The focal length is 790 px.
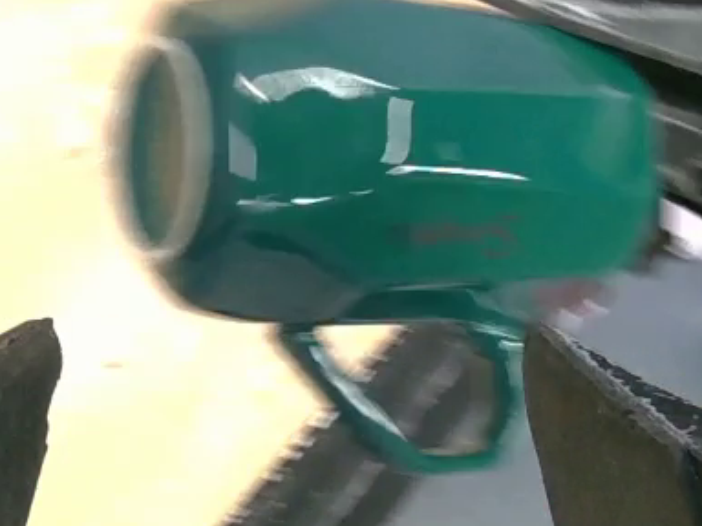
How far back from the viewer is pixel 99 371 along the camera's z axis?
0.487 meters

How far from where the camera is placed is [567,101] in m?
0.158

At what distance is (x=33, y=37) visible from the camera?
0.452 m

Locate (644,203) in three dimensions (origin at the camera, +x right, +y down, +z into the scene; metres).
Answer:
(0.063, -0.013, 0.170)

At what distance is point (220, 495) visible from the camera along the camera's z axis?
1.790ft

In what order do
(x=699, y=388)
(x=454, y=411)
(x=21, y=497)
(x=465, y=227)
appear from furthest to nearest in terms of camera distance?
1. (x=699, y=388)
2. (x=454, y=411)
3. (x=465, y=227)
4. (x=21, y=497)

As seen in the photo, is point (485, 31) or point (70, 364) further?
point (70, 364)

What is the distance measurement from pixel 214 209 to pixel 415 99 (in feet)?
0.137

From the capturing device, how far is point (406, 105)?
14.3cm

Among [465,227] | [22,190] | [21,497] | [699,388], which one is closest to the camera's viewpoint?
[21,497]

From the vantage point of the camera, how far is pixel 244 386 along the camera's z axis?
0.554 meters

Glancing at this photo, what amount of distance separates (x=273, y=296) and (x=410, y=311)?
29 millimetres

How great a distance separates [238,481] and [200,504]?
0.031m

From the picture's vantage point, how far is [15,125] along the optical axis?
0.448 meters

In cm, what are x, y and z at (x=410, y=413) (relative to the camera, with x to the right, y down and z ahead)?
(4.8, 12.1, 65.2)

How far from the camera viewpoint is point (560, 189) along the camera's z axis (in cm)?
15.9

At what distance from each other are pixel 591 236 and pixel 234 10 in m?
0.086

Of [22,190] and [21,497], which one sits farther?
[22,190]

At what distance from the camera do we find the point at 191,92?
13.6 cm

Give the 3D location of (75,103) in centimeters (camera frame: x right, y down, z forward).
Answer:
(-16.9, -9.8, 47.0)

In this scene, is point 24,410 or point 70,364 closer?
point 24,410

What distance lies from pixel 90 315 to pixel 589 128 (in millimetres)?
388
